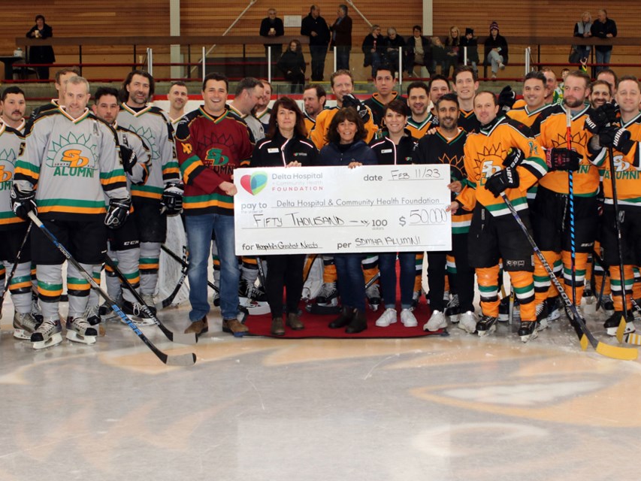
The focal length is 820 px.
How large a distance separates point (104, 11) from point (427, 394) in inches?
533

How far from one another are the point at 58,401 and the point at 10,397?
26 centimetres

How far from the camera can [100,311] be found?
5456 millimetres

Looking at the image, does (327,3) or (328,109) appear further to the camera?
(327,3)

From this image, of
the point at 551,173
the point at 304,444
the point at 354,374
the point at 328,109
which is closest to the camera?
the point at 304,444

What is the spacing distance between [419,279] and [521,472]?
275 cm

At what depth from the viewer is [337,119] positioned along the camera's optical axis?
4.88 m

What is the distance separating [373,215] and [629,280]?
1.65m

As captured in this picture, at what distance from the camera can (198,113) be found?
4.93m

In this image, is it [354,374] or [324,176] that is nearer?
[354,374]

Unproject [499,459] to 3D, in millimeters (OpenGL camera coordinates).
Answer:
(644, -789, -2945)

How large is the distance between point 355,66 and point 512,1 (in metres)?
6.21

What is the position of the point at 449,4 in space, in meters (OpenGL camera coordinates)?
(2.43, 4.45, -15.42)

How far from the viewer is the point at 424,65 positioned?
1073 cm

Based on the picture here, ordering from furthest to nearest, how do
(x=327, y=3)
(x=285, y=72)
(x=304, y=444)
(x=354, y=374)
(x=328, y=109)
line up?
(x=327, y=3) > (x=285, y=72) > (x=328, y=109) > (x=354, y=374) > (x=304, y=444)

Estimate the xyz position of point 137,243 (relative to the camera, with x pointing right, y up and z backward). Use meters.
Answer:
(-1.19, -0.02, -5.36)

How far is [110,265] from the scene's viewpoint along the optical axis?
5003 mm

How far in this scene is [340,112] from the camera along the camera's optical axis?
15.9 ft

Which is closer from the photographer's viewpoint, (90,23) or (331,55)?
(331,55)

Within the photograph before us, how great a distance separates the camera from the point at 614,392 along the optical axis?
12.2ft

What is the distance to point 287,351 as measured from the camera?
456 centimetres

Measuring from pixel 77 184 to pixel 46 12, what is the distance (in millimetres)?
12184

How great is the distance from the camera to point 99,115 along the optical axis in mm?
5271
